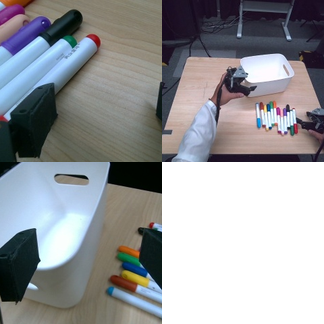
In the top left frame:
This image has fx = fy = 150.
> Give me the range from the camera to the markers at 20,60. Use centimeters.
11.3 centimeters
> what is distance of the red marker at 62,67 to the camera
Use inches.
4.1 inches
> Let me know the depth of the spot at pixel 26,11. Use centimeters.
16.6 centimeters
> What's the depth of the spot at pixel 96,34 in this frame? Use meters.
0.142 meters
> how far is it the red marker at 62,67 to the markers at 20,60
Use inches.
1.4 inches
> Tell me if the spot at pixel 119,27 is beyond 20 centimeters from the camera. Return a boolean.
false
